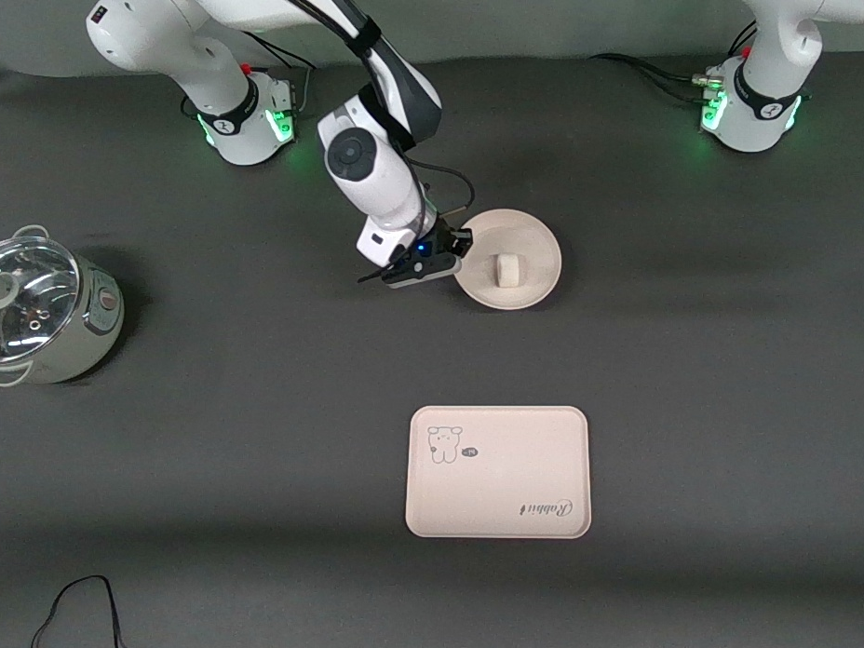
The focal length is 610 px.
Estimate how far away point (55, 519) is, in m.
1.03
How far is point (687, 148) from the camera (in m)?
1.24
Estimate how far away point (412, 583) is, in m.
0.97
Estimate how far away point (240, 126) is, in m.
1.18
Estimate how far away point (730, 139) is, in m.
1.22
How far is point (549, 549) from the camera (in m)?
0.98
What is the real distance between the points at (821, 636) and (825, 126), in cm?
95.7
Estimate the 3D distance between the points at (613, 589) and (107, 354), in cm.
98.7
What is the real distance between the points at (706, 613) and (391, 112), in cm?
86.8
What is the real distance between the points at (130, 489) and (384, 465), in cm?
44.0
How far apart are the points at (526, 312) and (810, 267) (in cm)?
53.6
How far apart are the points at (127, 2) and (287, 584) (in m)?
0.92
